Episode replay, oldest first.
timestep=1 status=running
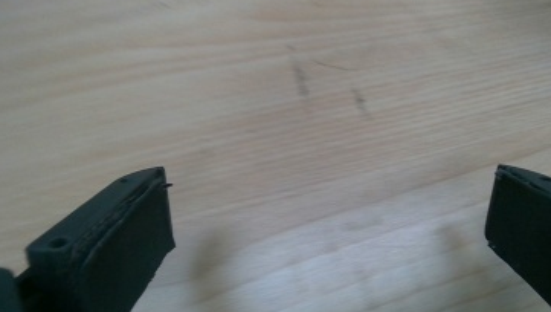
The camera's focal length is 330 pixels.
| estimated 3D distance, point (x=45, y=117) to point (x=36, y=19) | 7.5 cm |
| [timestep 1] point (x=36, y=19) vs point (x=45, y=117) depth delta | 3.7 cm |
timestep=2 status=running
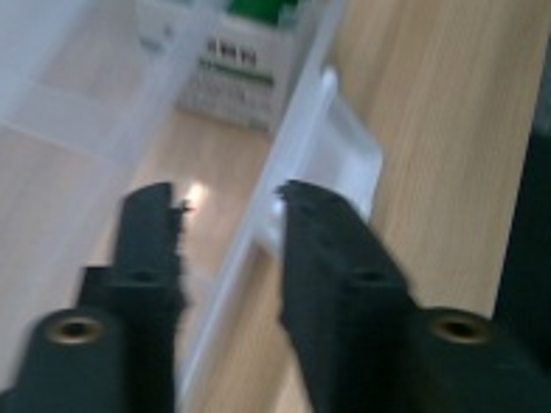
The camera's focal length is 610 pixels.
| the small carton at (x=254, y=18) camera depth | 27.0 cm |
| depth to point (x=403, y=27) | 38.0 cm |
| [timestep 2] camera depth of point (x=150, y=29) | 28.9 cm |
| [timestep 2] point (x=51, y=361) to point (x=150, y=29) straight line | 25.1 cm |
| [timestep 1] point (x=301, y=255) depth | 10.7 cm |
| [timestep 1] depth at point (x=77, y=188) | 13.1 cm |
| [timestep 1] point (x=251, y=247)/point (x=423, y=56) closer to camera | point (x=251, y=247) |
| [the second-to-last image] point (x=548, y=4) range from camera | 14.9 cm |
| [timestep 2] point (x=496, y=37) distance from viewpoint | 38.0 cm |
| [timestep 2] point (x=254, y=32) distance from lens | 26.9 cm |
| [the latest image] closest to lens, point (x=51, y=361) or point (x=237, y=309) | point (x=51, y=361) |
